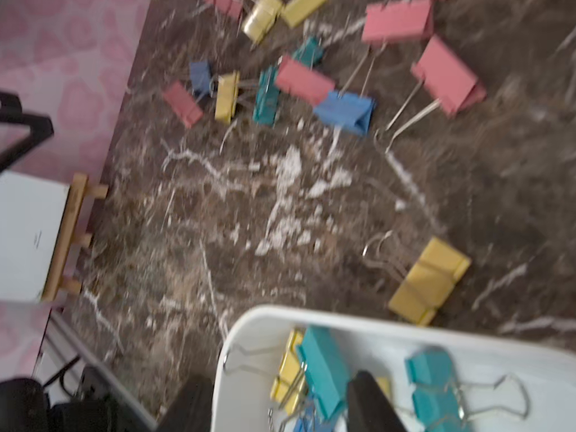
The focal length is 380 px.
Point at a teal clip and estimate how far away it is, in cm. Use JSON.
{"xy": [319, 354], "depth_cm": 25.4}
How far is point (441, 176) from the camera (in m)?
0.262
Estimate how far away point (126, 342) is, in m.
0.494
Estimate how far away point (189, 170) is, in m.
0.490
